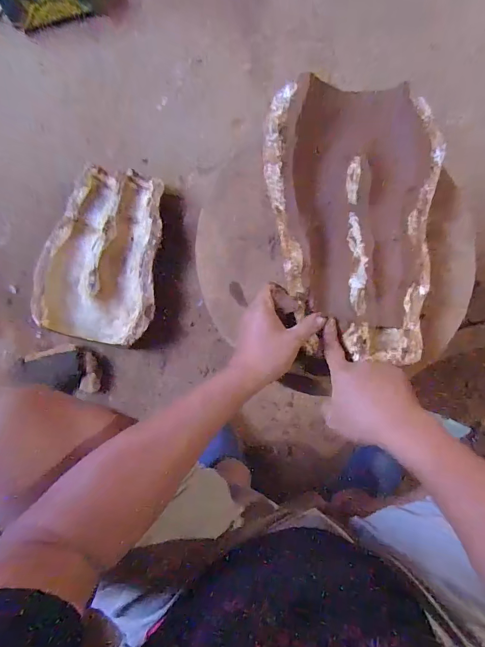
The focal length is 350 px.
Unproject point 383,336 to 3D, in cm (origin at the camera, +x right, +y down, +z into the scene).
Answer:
(19.0, 2.2, 45.7)

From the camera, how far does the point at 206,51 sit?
90.5 cm

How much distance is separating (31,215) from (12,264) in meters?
0.120

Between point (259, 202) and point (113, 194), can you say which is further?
point (113, 194)

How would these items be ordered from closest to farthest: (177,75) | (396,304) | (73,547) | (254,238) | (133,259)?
1. (73,547)
2. (396,304)
3. (254,238)
4. (133,259)
5. (177,75)

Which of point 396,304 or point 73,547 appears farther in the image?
point 396,304

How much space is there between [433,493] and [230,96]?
0.877 metres

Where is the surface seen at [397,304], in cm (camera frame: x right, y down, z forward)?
(20.8, -2.0, 46.2)

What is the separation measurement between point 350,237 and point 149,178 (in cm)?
48.1

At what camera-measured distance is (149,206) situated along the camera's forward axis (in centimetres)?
79.0

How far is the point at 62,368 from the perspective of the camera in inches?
28.74

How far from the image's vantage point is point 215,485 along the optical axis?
0.425m

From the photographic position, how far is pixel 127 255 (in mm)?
780

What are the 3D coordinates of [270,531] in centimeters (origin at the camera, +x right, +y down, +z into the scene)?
(3.7, 27.2, 41.4)

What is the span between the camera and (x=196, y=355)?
767 mm

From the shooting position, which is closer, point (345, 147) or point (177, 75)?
point (345, 147)

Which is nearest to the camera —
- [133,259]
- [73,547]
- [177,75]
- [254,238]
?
[73,547]

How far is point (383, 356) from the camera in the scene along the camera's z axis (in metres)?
0.449

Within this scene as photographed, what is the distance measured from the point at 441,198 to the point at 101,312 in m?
0.630

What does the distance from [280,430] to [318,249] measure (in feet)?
1.366

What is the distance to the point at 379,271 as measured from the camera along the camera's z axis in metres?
0.479

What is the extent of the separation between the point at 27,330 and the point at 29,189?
0.320 metres

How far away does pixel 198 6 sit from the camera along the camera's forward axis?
37.07 inches
